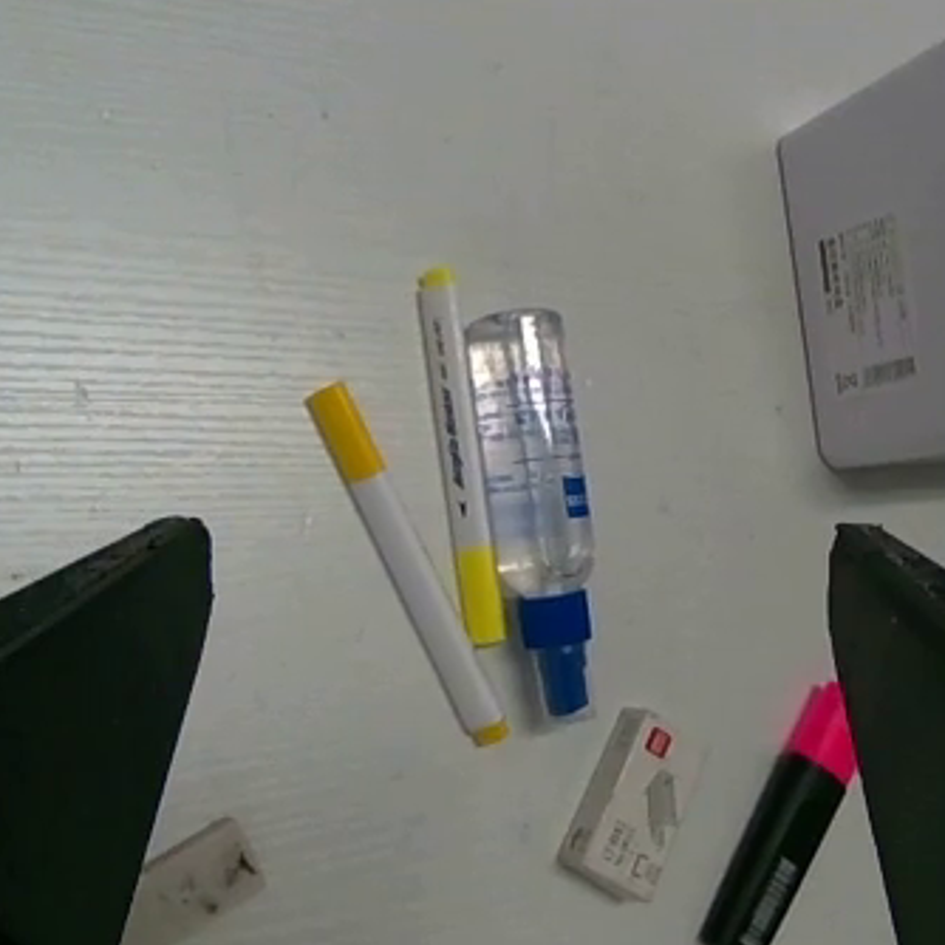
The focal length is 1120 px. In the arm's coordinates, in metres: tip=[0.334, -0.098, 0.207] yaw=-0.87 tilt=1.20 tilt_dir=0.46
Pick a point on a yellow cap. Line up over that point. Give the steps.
Yellow cap: at (332, 408)
Going straight down, the gripper lands at: (167, 622)
Gap right in the picture ≈ 0.042 m
Gap up in the picture ≈ 0.067 m
Picture right, in the arm's axes = (cos(yaw), sin(yaw)) = (cos(-0.87), sin(-0.87)) = (0.645, -0.764)
Picture up, in the arm's axes = (-sin(yaw), cos(yaw)) = (0.764, 0.645)
Move = gap right * picture right + gap up * picture up = 0.042 * (0.645, -0.764) + 0.067 * (0.764, 0.645) = (0.078, 0.011) m
Target = tip + move = (0.334, -0.098) + (0.078, 0.011) = (0.412, -0.087) m
Length of the move = sqrt(0.078^2 + 0.011^2) = 0.079 m
Lined up already (within 0.02 m)? 0.079 >= 0.02, so no
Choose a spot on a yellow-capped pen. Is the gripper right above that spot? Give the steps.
Yellow-capped pen: at (445, 352)
Going straight down, the gripper lands at: (167, 622)
Gap right in the picture ≈ 0.077 m
Gap up in the picture ≈ 0.090 m
Picture right, in the arm's axes = (cos(yaw), sin(yaw)) = (cos(-0.87), sin(-0.87)) = (0.645, -0.764)
Picture up, in the arm's axes = (-sin(yaw), cos(yaw)) = (0.764, 0.645)
Move = gap right * picture right + gap up * picture up = 0.077 * (0.645, -0.764) + 0.090 * (0.764, 0.645) = (0.118, -0.001) m
Target = tip + move = (0.334, -0.098) + (0.118, -0.001) = (0.452, -0.099) m
Length of the move = sqrt(0.118^2 + (-0.001)^2) = 0.118 m
Lined up (within 0.02 m)? 0.118 >= 0.02, so no
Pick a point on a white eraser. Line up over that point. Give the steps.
White eraser: at (621, 836)
Going straight down, the gripper lands at: (167, 622)
Gap right in the picture ≈ 0.144 m
Gap up in the picture ≈ -0.062 m
Picture right, in the arm's axes = (cos(yaw), sin(yaw)) = (cos(-0.87), sin(-0.87)) = (0.645, -0.764)
Picture up, in the arm's axes = (-sin(yaw), cos(yaw)) = (0.764, 0.645)
Move = gap right * picture right + gap up * picture up = 0.144 * (0.645, -0.764) + (-0.062) * (0.764, 0.645) = (0.046, -0.150) m
Target = tip + move = (0.334, -0.098) + (0.046, -0.150) = (0.380, -0.248) m
Length of the move = sqrt(0.046^2 + (-0.150)^2) = 0.157 m
Lined up already (within 0.02 m)? 0.157 >= 0.02, so no
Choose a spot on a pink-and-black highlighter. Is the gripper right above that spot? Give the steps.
Pink-and-black highlighter: at (816, 765)
Going straight down, the gripper lands at: (167, 622)
Gap right in the picture ≈ 0.229 m
Gap up in the picture ≈ -0.042 m
Picture right, in the arm's axes = (cos(yaw), sin(yaw)) = (cos(-0.87), sin(-0.87)) = (0.645, -0.764)
Picture up, in the arm's axes = (-sin(yaw), cos(yaw)) = (0.764, 0.645)
Move = gap right * picture right + gap up * picture up = 0.229 * (0.645, -0.764) + (-0.042) * (0.764, 0.645) = (0.116, -0.202) m
Target = tip + move = (0.334, -0.098) + (0.116, -0.202) = (0.450, -0.300) m
Length of the move = sqrt(0.116^2 + (-0.202)^2) = 0.233 m
Lined up (within 0.02 m)? 0.233 >= 0.02, so no
